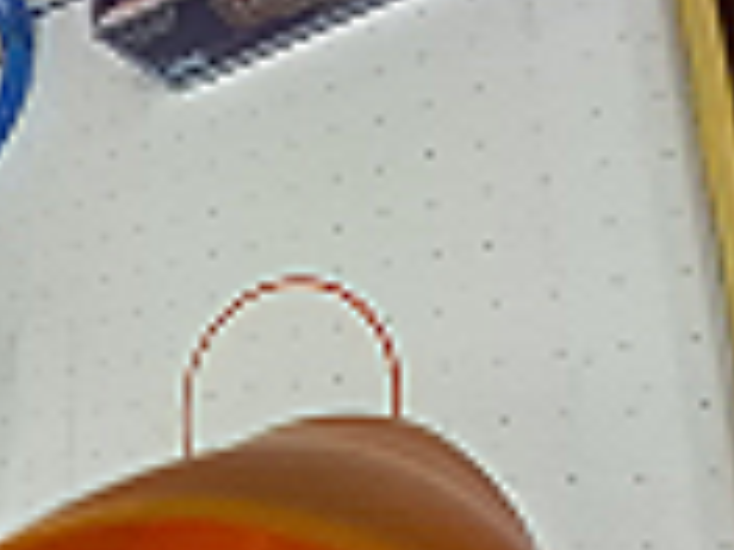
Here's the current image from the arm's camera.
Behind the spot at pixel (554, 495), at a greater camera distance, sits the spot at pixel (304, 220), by 0.094 meters.
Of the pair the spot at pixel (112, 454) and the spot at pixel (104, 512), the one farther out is the spot at pixel (112, 454).
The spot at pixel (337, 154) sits 0.381 meters from the camera.
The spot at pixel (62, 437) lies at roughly 0.432 meters from the camera.
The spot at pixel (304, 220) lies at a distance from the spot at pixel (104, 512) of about 0.297 meters.
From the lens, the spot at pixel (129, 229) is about 0.444 meters away.
